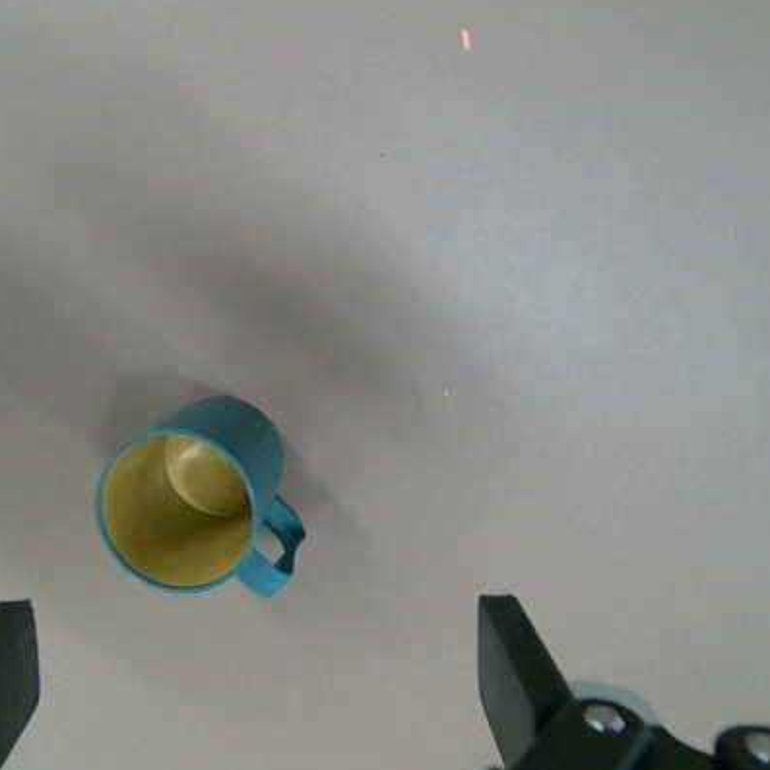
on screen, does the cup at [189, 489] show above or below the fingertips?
above
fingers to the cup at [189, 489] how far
11.4 in
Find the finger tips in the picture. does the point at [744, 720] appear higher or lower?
lower
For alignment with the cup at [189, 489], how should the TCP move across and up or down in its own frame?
left: 2.2 in, down: 2.5 in
